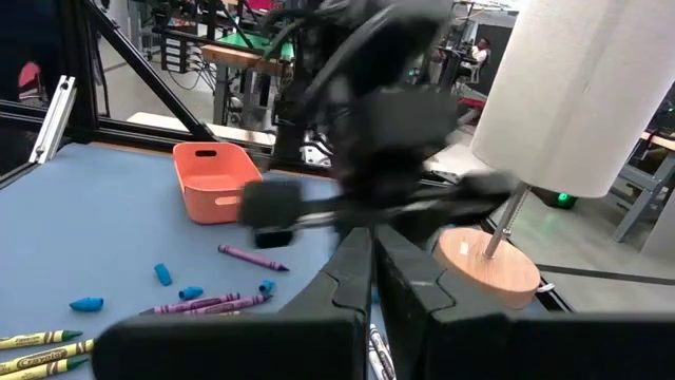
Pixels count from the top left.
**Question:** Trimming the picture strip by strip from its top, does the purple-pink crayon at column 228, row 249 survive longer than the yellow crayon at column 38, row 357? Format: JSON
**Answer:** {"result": "no"}

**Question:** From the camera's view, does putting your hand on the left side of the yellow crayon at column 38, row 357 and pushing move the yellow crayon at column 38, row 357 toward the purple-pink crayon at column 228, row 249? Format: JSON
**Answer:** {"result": "yes"}

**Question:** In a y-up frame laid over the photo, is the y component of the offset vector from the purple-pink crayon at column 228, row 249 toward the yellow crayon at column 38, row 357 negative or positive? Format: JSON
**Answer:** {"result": "negative"}

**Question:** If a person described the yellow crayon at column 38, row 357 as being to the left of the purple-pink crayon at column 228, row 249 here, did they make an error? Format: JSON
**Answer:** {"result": "no"}

